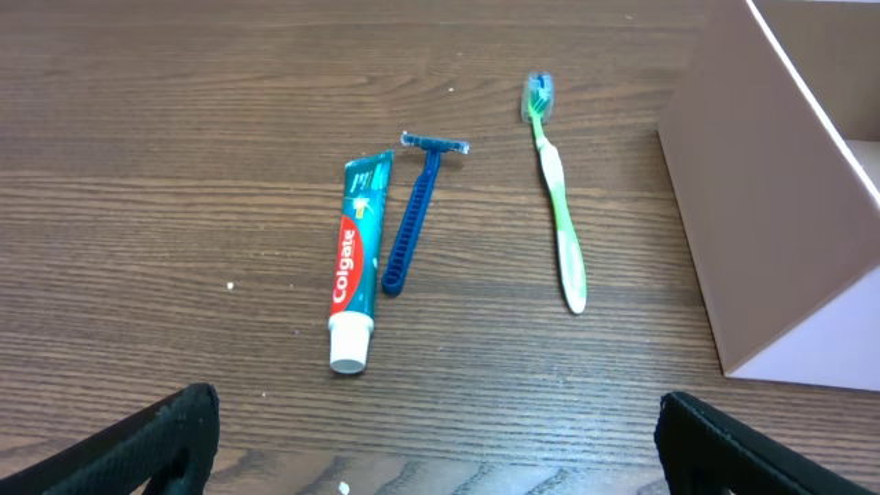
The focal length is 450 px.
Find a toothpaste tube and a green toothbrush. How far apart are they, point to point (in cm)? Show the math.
Toothpaste tube: at (367, 171), depth ≈ 26.8 cm
Green toothbrush: at (539, 95), depth ≈ 30.6 cm
Offset across the image ≈ 12.6 cm
Depth offset = 30.6 - 26.8 = 3.8 cm
Straight-line distance = sqrt(offset across the image^2 + depth offset^2) = sqrt(12.6^2 + 3.8^2) = 13.2 cm
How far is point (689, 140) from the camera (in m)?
0.260
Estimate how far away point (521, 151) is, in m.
0.300
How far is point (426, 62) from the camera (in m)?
0.367
